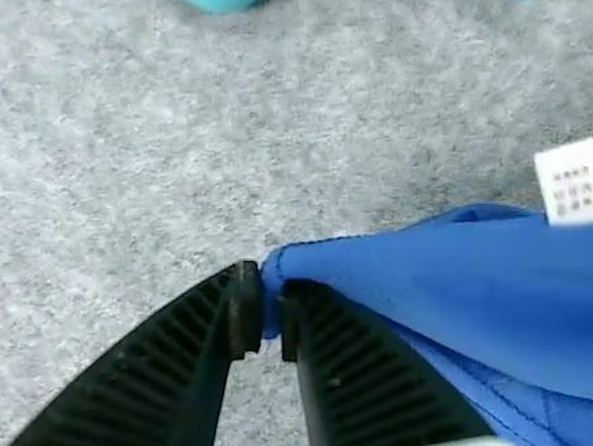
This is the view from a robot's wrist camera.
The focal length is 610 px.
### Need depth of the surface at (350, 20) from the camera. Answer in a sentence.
That's 16.7 cm.

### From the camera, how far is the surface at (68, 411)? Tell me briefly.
8.9 cm from the camera.

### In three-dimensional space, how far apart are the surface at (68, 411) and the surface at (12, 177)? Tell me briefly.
Straight line: 11.8 cm.

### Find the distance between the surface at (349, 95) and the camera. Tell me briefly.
Approximately 17.5 cm.

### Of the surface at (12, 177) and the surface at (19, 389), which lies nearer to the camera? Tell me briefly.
Should be the surface at (12, 177).

